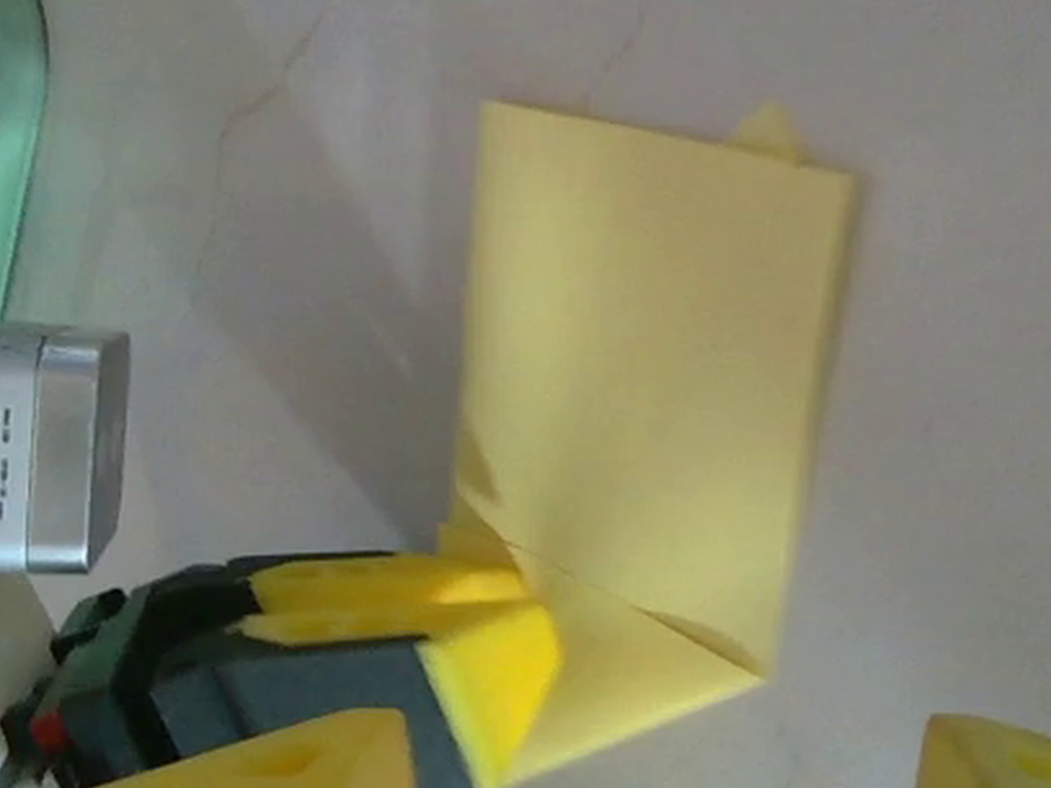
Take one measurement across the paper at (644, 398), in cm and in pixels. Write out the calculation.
Physical size ≈ 13.2 cm
Opposite edges: (613, 741), (669, 139)
Size in the image = √((669 - 613)² + (741 - 139)²) = 605 px
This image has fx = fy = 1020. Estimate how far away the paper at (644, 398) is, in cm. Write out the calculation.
Depth = focal length · physical size / size in the image = 1020 · 13.2 / 605 = 22.3 cm
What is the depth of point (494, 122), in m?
0.230
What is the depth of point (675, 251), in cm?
20.0
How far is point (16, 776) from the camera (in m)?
0.166
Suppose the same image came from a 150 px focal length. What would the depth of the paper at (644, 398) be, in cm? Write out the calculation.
Depth = focal length · physical size / size in the image = 150 · 13.2 / 605 = 3.3 cm
